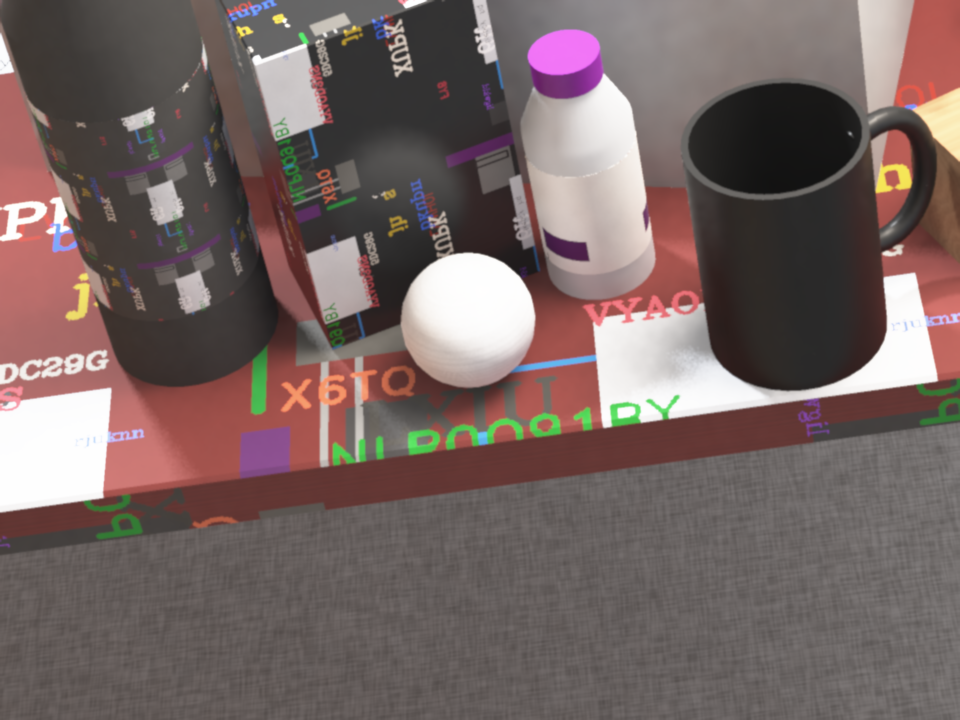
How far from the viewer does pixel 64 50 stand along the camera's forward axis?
3.818 ft

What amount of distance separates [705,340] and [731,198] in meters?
0.11

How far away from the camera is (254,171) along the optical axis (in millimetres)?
1385

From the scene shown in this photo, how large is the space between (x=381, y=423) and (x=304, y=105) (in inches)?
5.64

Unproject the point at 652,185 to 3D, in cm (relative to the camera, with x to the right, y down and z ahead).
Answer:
(7.8, -7.9, 133.5)

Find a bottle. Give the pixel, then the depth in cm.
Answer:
[585, 171], 123.6 cm

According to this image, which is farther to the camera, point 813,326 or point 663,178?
point 663,178

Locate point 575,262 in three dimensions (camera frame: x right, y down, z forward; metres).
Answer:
(0.041, -0.042, 1.273)

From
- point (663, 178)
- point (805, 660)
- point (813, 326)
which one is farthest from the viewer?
point (805, 660)

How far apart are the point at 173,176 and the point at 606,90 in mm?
184

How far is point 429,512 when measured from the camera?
2.39 metres

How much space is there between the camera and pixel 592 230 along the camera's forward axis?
4.129 ft

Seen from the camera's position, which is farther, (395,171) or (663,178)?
(663,178)

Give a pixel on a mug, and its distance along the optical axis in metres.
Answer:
[802,245], 1.170 metres

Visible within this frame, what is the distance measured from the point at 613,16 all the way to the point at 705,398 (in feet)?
0.57

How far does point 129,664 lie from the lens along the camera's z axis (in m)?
2.32

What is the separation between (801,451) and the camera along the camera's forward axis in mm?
2371

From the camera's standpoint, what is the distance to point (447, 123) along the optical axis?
48.62 inches

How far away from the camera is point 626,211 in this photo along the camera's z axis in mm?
1259
